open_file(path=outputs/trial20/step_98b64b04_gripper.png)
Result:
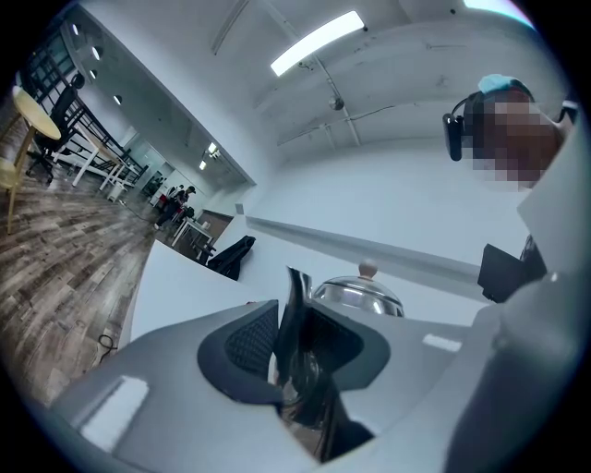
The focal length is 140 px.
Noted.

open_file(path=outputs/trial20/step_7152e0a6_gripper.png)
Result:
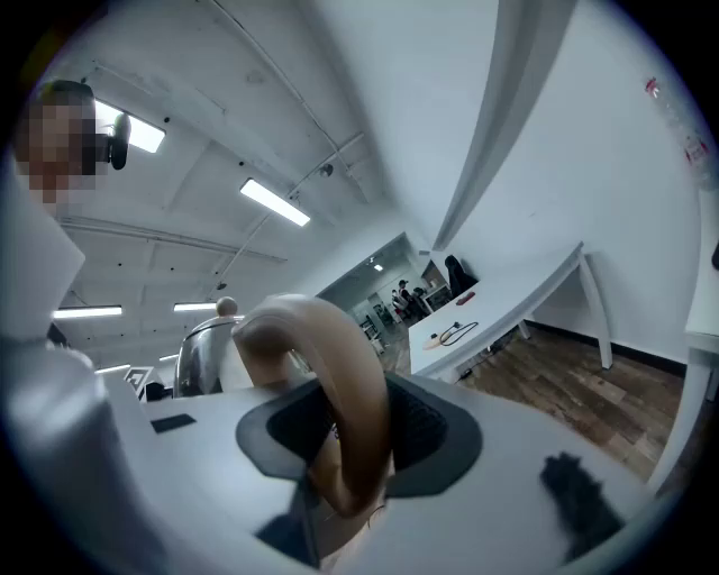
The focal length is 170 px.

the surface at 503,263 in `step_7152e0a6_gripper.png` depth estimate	1.27 m
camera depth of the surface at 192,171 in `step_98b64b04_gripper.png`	4.63 m
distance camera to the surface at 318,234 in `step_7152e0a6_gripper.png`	3.75 m
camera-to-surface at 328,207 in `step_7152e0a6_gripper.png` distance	3.11 m
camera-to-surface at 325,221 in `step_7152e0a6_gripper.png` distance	3.51 m
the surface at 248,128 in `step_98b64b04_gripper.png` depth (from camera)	2.16 m
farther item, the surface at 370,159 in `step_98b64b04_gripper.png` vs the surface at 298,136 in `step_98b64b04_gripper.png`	the surface at 298,136 in `step_98b64b04_gripper.png`
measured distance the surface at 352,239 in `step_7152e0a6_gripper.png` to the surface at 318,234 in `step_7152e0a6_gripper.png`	0.85 m
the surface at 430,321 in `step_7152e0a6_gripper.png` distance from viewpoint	1.21 m
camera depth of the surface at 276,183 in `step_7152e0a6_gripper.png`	2.13 m
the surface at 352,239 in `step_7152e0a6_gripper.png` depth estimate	3.52 m
